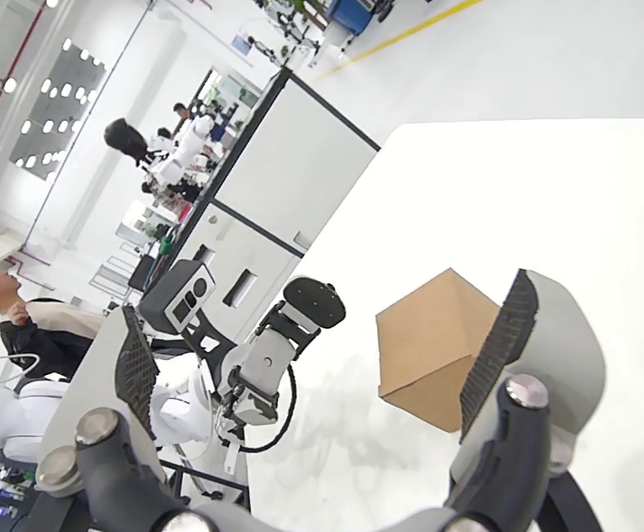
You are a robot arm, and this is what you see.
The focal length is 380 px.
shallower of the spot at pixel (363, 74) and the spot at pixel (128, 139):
The spot at pixel (128, 139)
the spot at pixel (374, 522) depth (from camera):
316 millimeters
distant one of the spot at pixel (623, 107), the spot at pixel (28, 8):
The spot at pixel (28, 8)
